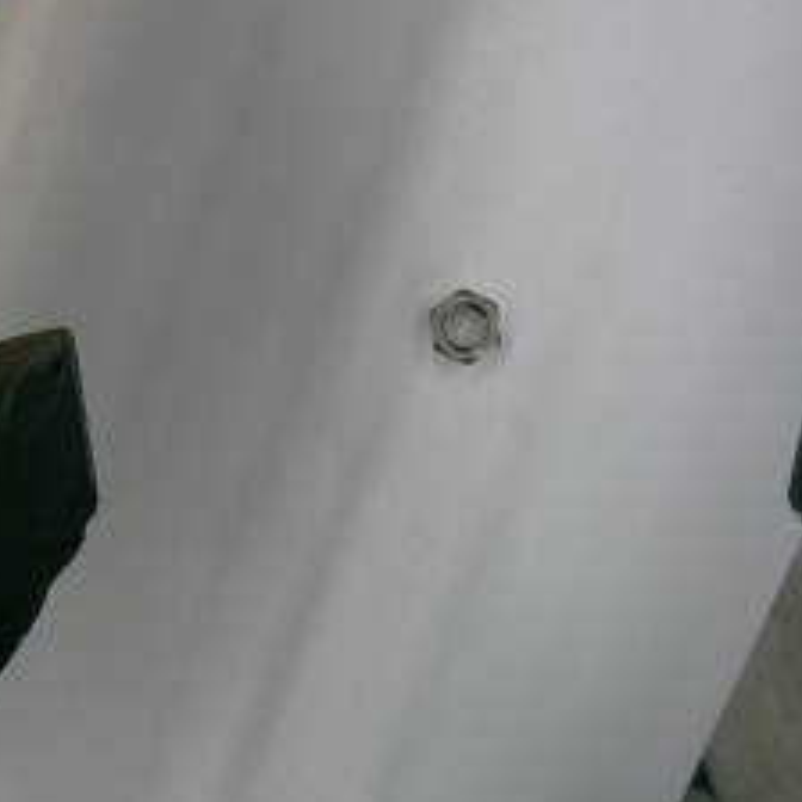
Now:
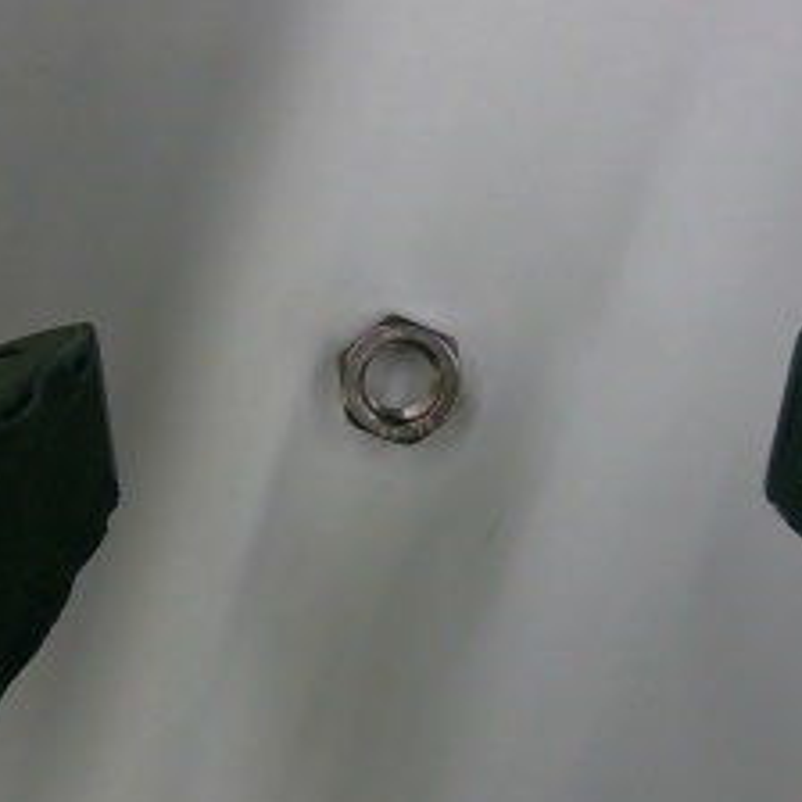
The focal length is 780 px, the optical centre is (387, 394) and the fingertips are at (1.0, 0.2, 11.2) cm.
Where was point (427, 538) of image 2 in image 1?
[477, 425]
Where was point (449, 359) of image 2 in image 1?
[492, 314]
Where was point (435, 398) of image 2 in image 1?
[485, 336]
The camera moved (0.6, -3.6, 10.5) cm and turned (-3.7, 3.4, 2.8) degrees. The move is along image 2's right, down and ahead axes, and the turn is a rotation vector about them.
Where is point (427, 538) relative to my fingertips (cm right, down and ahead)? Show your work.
Match in image 1: (477, 425)
Lens distortion: small
Corrected for the turn = (477, 425) rotated by (3.7, -3.4, -2.8) degrees = (431, 371)
Shift in y = 371 − 538 = -167 px
Pixels from centre = 371 − 394 = -23 px
Depth = (focal length × move down − pixels from centre × move ahead) ÷ shift = (780 × (-3.6) − (-23) × 10.5) ÷ (-167) = (-2808 − (-241.5)) ÷ (-167) = -2566.5 ÷ (-167) = 15.4 cm
Right of the camera = (x − centre x) × depth ÷ focal length = (427 − 387) × 15.4 ÷ 780 = 0.8 cm
Down from the camera = (y − centre y) × depth ÷ focal length = (538 − 394) × 15.4 ÷ 780 = 2.8 cm
From the fingertips = (right, down, depth) − fingertips = (0.8, 2.8, 15.4) − (1.0, 0.2, 11.2) = (-0.2, 2.6, 4.2) cm
Would closing now pinch that exact spot? no
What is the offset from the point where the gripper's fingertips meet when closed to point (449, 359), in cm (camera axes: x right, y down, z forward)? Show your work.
Match in image 1: (492, 314)
Lens distortion: small
Corrected for the turn = (492, 314) rotated by (3.7, -3.4, -2.8) degrees = (441, 259)
Shift in y = 259 − 359 = -100 px
Pixels from centre = 259 − 394 = -135 px
Depth = (focal length × move down − pixels from centre × move ahead) ÷ shift = (780 × (-3.6) − (-135) × 10.5) ÷ (-100) = (-2808 − (-1417.5)) ÷ (-100) = -1390.5 ÷ (-100) = 13.9 cm
Right of the camera = (x − centre x) × depth ÷ focal length = (449 − 387) × 13.9 ÷ 780 = 1.1 cm
Down from the camera = (y − centre y) × depth ÷ focal length = (359 − 394) × 13.9 ÷ 780 = -0.6 cm
From the fingertips = (right, down, depth) − fingertips = (1.1, -0.6, 13.9) − (1.0, 0.2, 11.2) = (0.1, -0.8, 2.7) cm
Would closing now pinch that exact spot? no
